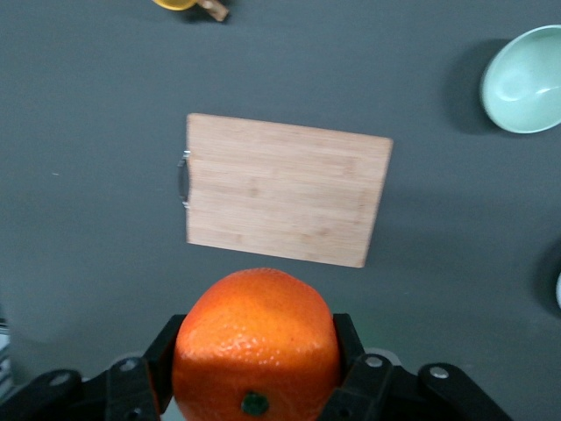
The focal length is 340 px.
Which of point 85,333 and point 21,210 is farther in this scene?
point 85,333

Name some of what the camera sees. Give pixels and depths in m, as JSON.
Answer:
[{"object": "board", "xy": [286, 189], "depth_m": 0.582}, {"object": "orange", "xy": [255, 337], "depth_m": 0.126}]

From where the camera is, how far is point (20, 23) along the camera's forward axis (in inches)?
20.81

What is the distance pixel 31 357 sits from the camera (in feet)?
2.67

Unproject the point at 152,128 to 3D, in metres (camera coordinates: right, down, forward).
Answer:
(-0.222, -0.145, 0.574)

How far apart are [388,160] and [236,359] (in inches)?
19.38

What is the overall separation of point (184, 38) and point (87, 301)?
0.58m

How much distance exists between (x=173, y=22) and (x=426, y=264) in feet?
1.93

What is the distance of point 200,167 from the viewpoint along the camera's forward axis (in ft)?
1.91

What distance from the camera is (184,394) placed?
12.7 cm

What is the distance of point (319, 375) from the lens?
12.7 cm

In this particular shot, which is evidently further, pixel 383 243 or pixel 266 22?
pixel 383 243

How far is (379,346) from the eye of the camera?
70.9 centimetres

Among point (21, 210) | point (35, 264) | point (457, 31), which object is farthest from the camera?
point (35, 264)

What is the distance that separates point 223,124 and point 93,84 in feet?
0.74

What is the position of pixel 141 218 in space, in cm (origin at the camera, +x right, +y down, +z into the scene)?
(-26.8, 0.9, 64.2)

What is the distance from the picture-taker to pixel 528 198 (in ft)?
1.85

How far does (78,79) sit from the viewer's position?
0.55 meters
